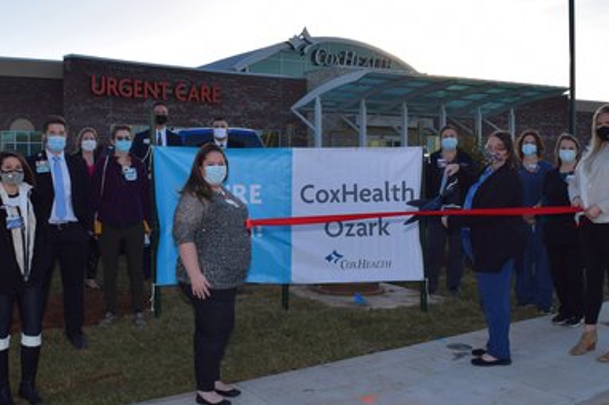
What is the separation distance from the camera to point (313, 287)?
9259 mm

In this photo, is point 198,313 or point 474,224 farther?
point 474,224

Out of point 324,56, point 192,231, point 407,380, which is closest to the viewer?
point 192,231

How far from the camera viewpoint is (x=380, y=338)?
6.81 metres

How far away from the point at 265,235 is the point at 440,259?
2.47 m

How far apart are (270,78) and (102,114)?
8176mm

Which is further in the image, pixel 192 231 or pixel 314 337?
pixel 314 337

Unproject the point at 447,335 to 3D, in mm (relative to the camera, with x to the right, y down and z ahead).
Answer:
(1407, 1317, 6987)

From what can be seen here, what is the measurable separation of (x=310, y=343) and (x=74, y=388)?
225cm

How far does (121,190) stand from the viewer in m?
6.87

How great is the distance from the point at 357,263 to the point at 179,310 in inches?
82.5

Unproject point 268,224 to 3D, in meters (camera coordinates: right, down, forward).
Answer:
(-0.35, 0.21, 6.72)

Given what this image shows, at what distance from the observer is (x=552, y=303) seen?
27.5 feet

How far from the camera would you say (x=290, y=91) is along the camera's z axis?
102 feet

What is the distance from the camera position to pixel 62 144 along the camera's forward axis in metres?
6.14

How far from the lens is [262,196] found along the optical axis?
7.60 meters

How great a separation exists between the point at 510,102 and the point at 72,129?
18.2 metres

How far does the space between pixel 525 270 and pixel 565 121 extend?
36.4 metres

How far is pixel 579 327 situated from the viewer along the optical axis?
24.0 ft

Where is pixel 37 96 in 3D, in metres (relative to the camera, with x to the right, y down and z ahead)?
(-9.88, -3.92, 24.97)

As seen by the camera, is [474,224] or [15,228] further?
[474,224]

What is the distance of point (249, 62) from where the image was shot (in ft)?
120

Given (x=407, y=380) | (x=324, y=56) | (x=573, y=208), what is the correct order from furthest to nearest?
(x=324, y=56) → (x=573, y=208) → (x=407, y=380)
